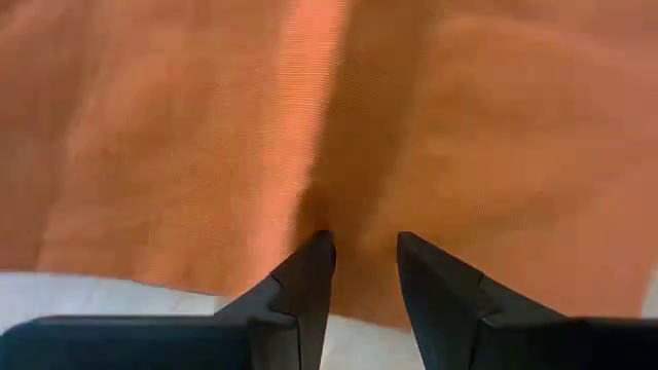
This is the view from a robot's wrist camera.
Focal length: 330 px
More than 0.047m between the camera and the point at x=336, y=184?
Yes
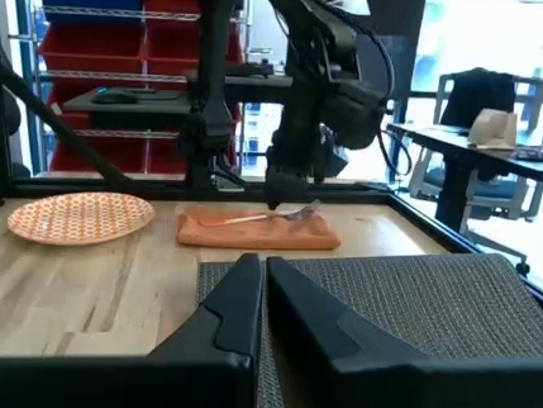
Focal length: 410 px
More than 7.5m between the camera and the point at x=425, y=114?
No
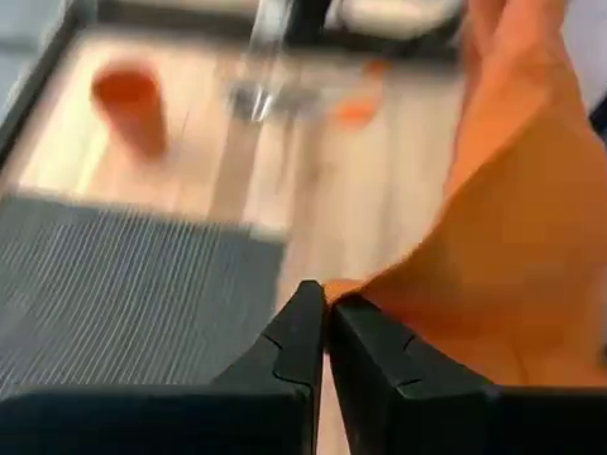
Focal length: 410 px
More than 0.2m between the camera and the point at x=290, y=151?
Yes
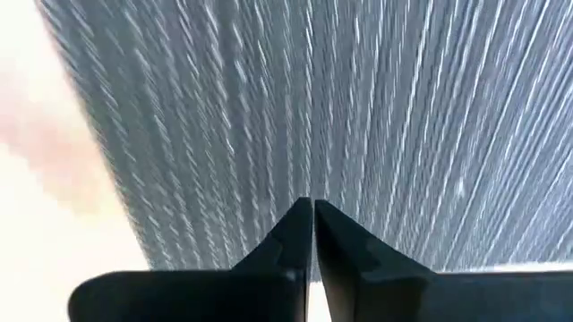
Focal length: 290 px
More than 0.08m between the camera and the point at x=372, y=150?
Yes
